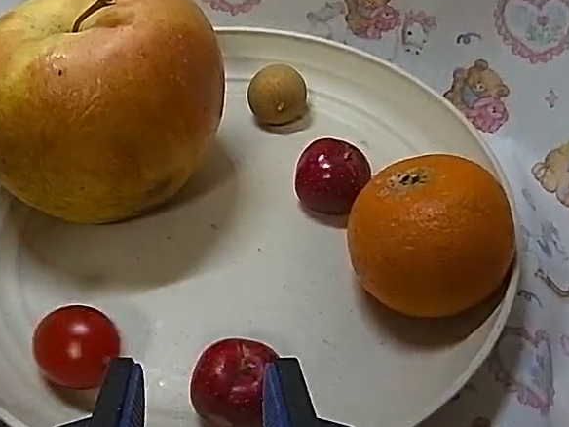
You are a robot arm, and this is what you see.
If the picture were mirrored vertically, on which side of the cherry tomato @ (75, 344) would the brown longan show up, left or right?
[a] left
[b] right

b

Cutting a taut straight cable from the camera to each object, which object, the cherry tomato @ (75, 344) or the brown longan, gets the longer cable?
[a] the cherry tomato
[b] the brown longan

b

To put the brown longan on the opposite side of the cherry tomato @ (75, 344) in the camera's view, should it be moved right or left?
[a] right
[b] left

b

